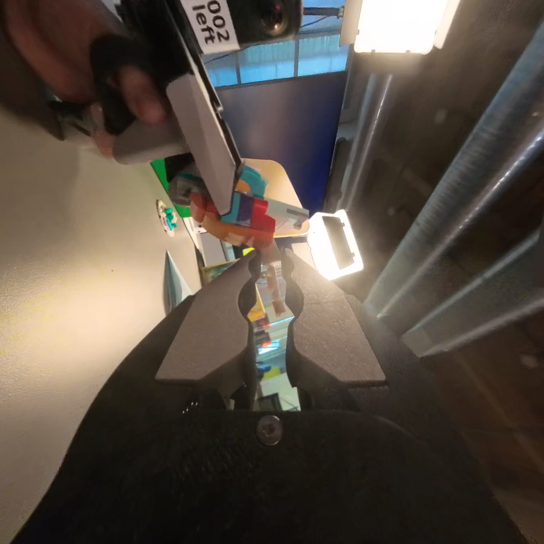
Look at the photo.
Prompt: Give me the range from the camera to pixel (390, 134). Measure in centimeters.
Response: 296.8cm

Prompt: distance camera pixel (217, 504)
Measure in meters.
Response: 0.040m

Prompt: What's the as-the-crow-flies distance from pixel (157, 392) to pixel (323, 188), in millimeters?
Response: 2251mm

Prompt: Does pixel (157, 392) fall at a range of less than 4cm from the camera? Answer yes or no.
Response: no

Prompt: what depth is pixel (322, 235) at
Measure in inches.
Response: 28.4in

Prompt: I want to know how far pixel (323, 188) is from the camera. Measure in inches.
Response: 82.8in

